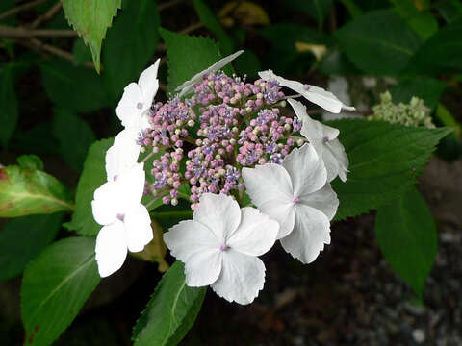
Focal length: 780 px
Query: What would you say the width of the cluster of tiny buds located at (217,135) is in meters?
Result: Approx. 0.055 metres
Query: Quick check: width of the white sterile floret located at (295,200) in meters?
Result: Approx. 0.035 metres
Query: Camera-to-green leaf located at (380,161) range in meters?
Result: Approx. 0.331 metres
